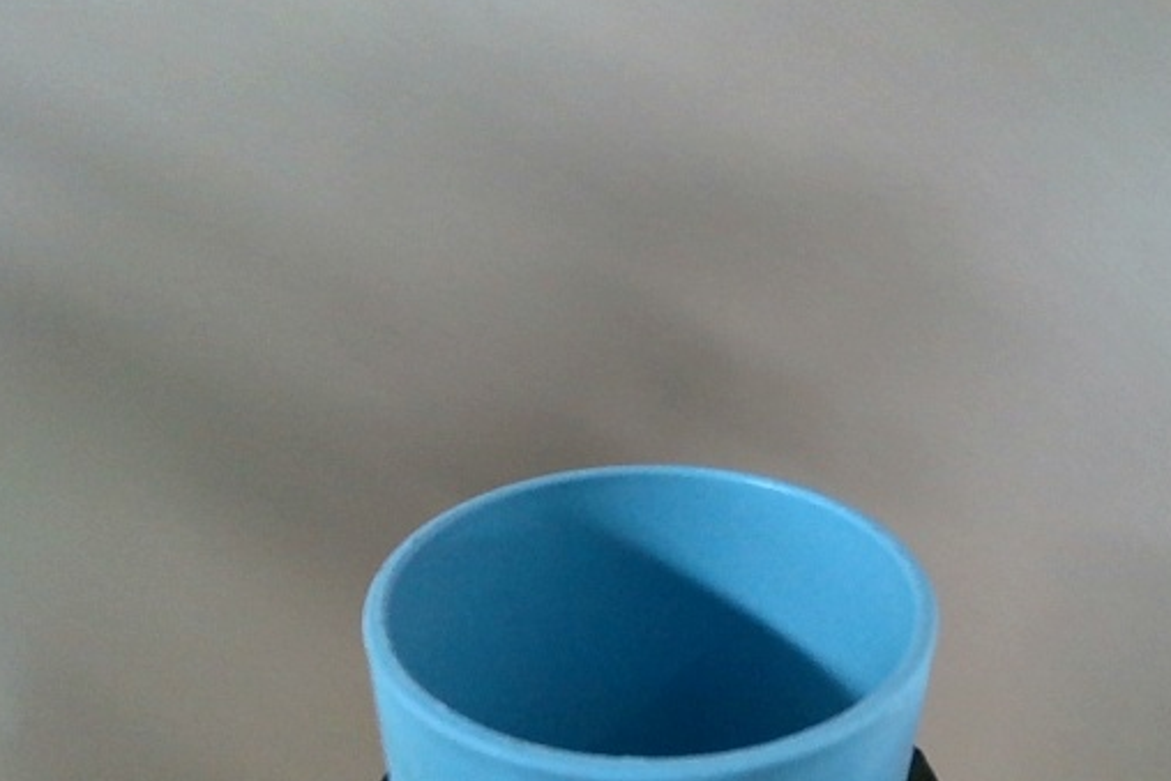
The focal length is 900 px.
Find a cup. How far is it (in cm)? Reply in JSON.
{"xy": [651, 673], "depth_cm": 16.7}
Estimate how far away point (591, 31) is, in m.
0.333
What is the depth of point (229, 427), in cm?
43.1
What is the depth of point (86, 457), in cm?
46.3
